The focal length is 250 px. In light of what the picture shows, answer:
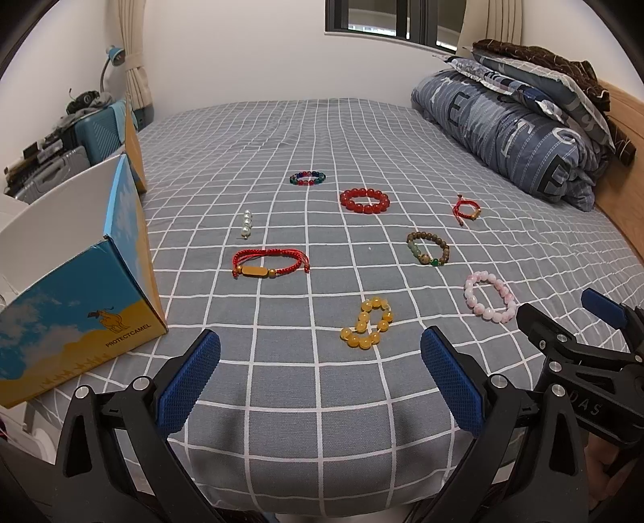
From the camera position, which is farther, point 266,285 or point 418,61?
point 418,61

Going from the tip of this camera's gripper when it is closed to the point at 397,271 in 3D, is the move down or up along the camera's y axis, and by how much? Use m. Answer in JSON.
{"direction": "up", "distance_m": 0.027}

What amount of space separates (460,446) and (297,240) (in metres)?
0.268

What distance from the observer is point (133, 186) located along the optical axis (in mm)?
264

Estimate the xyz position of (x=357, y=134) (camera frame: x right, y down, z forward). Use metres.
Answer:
(0.128, -0.446, 0.764)

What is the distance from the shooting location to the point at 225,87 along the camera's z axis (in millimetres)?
954

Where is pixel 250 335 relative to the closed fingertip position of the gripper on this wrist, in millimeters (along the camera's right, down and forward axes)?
(-59, 26, 67)

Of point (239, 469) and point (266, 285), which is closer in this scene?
point (239, 469)

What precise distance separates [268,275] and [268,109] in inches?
40.07

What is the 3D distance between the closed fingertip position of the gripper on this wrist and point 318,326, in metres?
0.079

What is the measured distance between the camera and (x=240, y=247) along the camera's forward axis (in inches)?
11.10

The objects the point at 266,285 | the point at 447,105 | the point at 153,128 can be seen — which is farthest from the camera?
the point at 153,128

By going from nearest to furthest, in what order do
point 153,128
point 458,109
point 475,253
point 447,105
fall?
point 475,253 < point 458,109 < point 447,105 < point 153,128

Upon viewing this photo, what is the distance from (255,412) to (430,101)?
1.229m

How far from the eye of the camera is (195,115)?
3.053ft

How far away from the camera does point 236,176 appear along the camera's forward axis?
45.7 cm

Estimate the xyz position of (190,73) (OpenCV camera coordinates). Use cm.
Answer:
(-67.9, -99.5, 86.1)

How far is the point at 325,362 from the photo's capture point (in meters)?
0.180

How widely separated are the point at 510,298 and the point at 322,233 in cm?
24.6

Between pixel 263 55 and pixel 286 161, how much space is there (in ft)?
2.858

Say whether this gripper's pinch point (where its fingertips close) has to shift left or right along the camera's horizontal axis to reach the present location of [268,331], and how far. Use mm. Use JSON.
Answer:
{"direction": "left", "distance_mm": 44}

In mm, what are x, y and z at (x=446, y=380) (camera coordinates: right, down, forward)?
(50, 46, 80)

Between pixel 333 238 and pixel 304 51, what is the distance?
115.0 centimetres

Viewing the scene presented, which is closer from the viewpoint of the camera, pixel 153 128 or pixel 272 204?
pixel 272 204

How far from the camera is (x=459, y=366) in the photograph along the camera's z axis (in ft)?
0.245

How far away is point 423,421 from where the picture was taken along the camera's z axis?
0.140 m

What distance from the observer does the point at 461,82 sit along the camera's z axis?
26.88 inches
